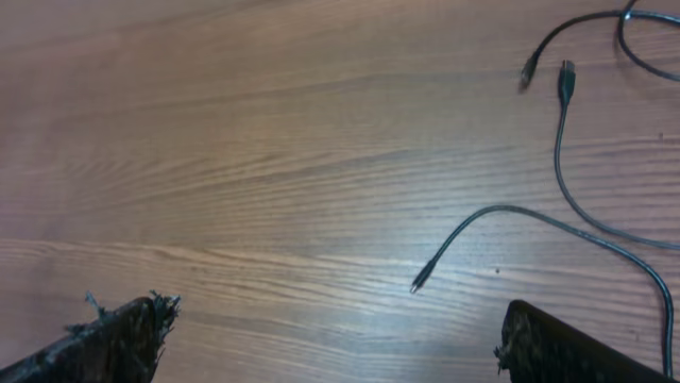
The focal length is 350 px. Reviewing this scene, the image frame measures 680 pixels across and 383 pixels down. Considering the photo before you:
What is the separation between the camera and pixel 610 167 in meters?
0.316

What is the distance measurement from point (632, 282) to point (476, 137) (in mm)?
183

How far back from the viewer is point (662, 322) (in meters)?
0.273

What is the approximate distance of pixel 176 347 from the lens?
0.390m

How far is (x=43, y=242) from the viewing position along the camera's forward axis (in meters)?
0.503

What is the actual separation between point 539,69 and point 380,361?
339mm

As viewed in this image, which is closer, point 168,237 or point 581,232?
point 581,232

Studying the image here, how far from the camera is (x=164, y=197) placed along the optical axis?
1.510 feet

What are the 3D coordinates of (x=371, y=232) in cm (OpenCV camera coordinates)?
(3.6, 4.5, 36.4)

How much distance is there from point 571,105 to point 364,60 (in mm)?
232

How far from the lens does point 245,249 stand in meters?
0.402

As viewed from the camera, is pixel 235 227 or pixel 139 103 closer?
pixel 235 227

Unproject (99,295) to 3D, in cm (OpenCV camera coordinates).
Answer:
(-30.9, 13.7, 44.4)

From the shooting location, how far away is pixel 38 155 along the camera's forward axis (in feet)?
1.855

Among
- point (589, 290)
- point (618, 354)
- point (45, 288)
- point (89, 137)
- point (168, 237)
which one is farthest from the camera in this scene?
point (89, 137)

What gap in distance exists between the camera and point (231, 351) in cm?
37.0

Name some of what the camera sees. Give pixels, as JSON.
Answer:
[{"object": "cables", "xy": [582, 233]}]

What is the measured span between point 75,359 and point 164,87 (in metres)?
0.545
